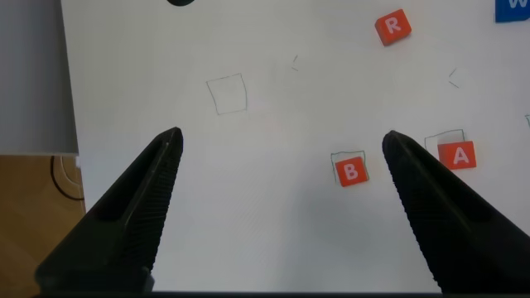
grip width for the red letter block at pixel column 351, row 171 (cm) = 3.1
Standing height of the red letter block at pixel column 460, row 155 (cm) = 1.7
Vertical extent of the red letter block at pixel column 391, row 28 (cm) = 1.8
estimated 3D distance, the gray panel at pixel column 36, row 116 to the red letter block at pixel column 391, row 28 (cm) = 49.9
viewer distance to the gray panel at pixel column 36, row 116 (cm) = 39.4
